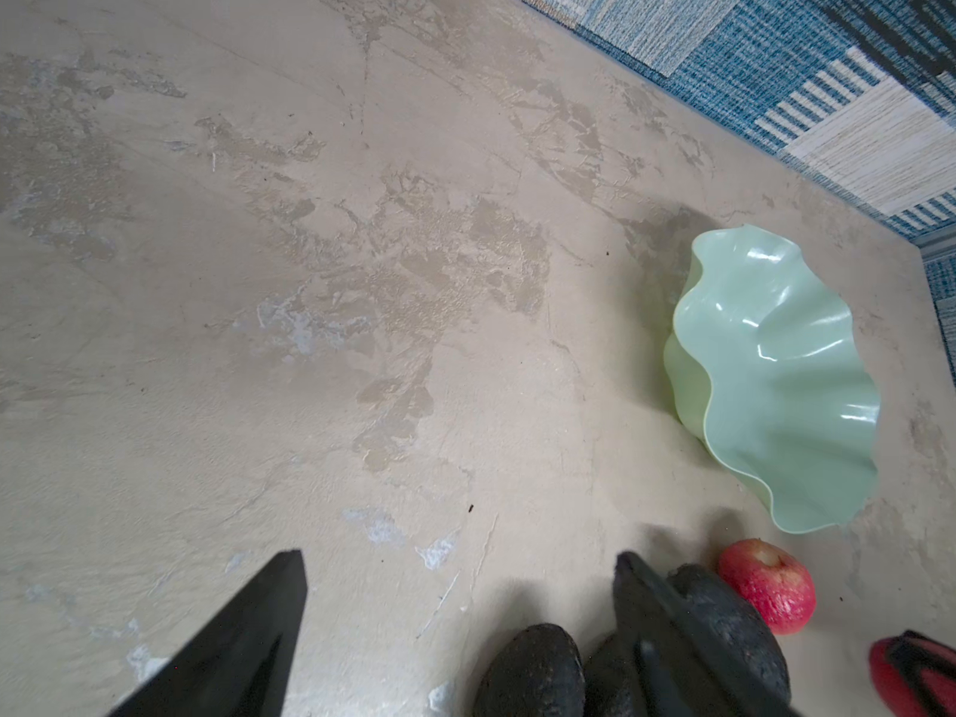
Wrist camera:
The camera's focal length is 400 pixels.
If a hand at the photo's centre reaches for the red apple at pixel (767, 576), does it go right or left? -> right
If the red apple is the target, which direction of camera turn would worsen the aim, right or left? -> left
